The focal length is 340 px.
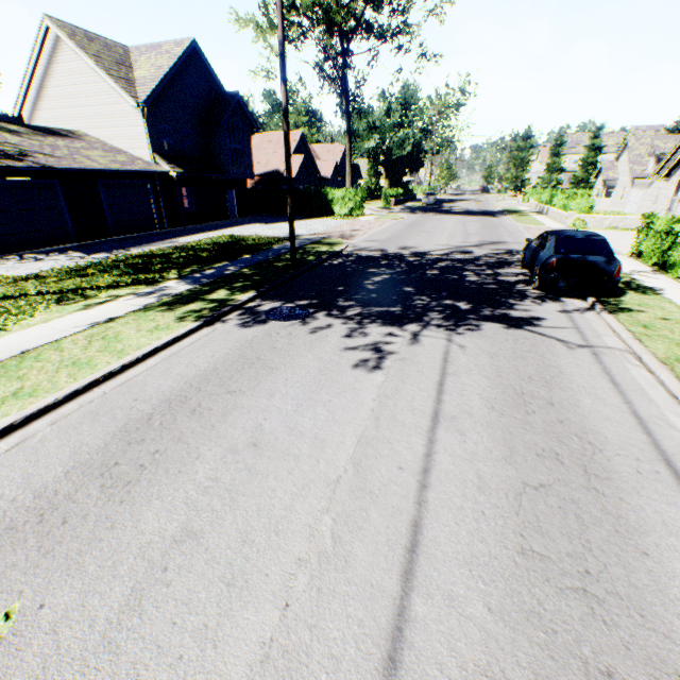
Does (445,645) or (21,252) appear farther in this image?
(21,252)

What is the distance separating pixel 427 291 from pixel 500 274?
3.77m

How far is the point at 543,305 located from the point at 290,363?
23.6 ft

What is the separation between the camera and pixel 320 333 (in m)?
7.44

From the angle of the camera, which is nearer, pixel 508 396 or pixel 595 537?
pixel 595 537

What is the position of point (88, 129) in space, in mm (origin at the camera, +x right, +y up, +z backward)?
(-15913, 13356, -21531)

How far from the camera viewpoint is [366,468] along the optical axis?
396cm

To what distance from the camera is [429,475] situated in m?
3.86

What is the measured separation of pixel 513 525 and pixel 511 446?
46.4 inches

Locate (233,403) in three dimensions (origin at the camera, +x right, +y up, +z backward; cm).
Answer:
(-160, -95, -509)

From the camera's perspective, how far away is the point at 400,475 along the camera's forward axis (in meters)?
3.86

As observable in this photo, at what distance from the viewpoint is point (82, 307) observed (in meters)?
8.86

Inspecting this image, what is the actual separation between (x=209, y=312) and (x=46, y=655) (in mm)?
6615

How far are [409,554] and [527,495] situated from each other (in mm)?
1511

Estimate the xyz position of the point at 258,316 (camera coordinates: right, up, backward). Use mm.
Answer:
(-2006, 590, -8391)

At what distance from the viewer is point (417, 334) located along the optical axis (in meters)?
7.41

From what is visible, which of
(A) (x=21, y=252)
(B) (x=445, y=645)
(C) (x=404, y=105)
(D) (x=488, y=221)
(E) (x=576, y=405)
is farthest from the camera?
(C) (x=404, y=105)

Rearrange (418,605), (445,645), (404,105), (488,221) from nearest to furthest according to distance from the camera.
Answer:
(445,645), (418,605), (488,221), (404,105)

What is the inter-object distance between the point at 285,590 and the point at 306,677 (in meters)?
0.58

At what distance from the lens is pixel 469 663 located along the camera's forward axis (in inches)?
92.9

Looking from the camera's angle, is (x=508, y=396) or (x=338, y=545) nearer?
(x=338, y=545)

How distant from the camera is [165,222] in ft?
74.0

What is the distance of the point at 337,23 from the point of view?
22.3 meters
